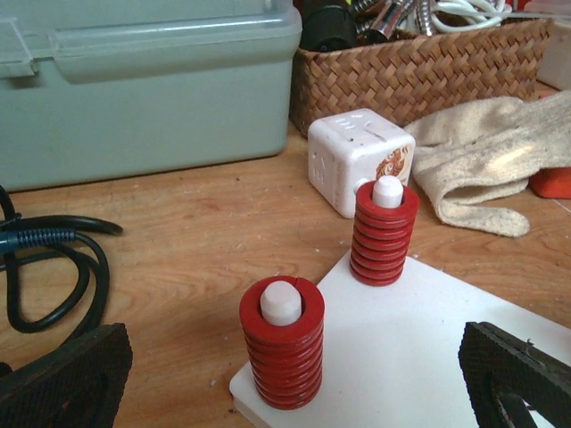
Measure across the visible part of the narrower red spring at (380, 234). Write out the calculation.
Real size: about 2.7 cm
Edges: (354, 230), (409, 239)
Apparent size = sqrt((409 - 354)^2 + (239 - 230)^2) = 56 px
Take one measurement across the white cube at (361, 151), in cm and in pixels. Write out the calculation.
Real size: about 7.9 cm
Edges: (311, 183), (400, 127)
Apparent size = sqrt((400 - 311)^2 + (183 - 127)^2) = 105 px
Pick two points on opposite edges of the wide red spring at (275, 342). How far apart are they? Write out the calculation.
Real size: about 2.7 cm
Edges: (245, 342), (322, 342)
Apparent size = 322 - 245 = 77 px
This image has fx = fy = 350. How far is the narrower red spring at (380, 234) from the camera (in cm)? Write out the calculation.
Distance from the camera = focal length * real size / apparent size = 350 * 2.7 / 56 = 16.9 cm
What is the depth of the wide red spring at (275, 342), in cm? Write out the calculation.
Distance from the camera = focal length * real size / apparent size = 350 * 2.7 / 77 = 12.3 cm
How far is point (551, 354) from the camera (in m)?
0.157
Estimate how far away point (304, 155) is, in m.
0.328
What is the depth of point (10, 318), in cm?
19.2
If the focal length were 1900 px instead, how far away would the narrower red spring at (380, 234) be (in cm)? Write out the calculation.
Distance from the camera = focal length * real size / apparent size = 1900 * 2.7 / 56 = 91.6 cm
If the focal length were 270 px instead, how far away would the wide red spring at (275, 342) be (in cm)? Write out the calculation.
Distance from the camera = focal length * real size / apparent size = 270 * 2.7 / 77 = 9.5 cm
